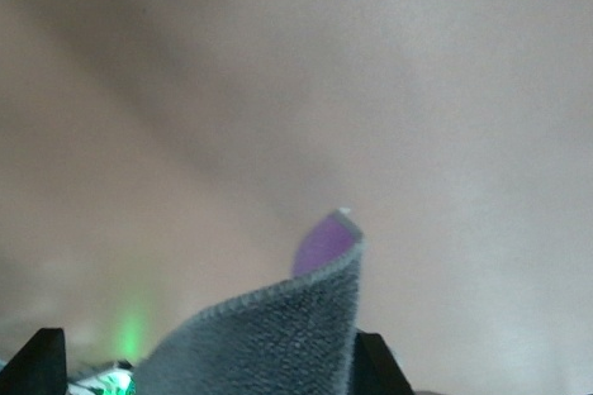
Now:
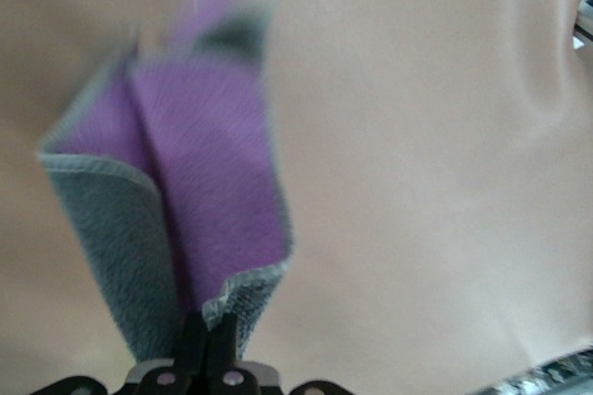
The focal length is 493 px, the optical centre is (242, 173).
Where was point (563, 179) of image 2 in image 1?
out of view
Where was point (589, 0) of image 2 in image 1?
out of view
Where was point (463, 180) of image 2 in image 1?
[561, 129]
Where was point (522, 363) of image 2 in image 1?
[556, 391]
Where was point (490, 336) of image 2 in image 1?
[530, 349]
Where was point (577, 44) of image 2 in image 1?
out of view
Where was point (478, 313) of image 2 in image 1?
[524, 318]
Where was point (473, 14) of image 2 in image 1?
out of view
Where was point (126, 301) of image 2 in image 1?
moved
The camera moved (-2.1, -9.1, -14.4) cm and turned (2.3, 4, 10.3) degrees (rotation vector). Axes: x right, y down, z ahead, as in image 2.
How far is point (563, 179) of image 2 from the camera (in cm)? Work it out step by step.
Same point in image 1: out of view, so can't triangulate
Depth ≈ 73.5 cm
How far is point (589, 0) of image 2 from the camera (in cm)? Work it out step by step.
Same point in image 1: out of view, so can't triangulate
Depth ≈ 51.4 cm
